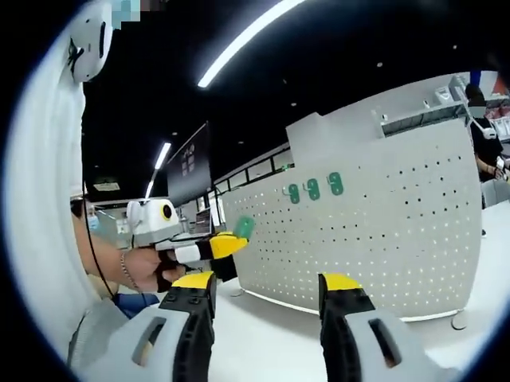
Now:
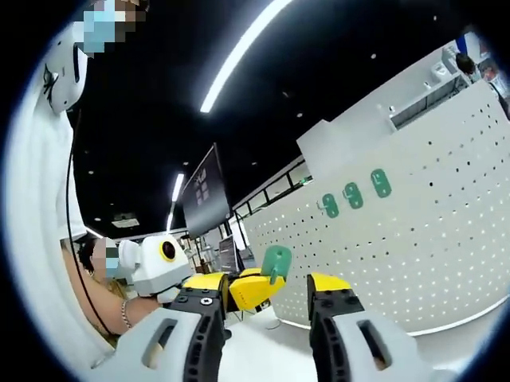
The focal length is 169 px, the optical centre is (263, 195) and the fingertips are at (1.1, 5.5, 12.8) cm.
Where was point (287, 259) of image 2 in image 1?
[251, 226]
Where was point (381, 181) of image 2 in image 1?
[335, 181]
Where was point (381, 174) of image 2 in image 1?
[337, 176]
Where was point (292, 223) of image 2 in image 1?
[262, 203]
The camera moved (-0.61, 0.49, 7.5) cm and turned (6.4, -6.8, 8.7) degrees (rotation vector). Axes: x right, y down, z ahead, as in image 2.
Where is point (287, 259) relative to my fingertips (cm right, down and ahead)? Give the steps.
In image 1: (251, 226)
Lens distortion: too large to triangulate
Depth: about 15.9 cm
Right of the camera: about 2.4 cm
Down from the camera: about 6.4 cm
Offset = (right, down, depth) - fingertips = (2.4, 6.4, 15.9) - (1.1, 5.5, 12.8) = (1.3, 0.9, 3.1) cm
Between the fingers? no
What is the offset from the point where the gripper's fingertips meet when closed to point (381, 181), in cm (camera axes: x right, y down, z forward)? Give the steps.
In image 1: (335, 181)
Lens distortion: too large to triangulate
Depth: about 21.1 cm
Right of the camera: about 17.8 cm
Down from the camera: about -2.2 cm
Offset = (right, down, depth) - fingertips = (17.8, -2.2, 21.1) - (1.1, 5.5, 12.8) = (16.7, -7.7, 8.3) cm
Between the fingers? no
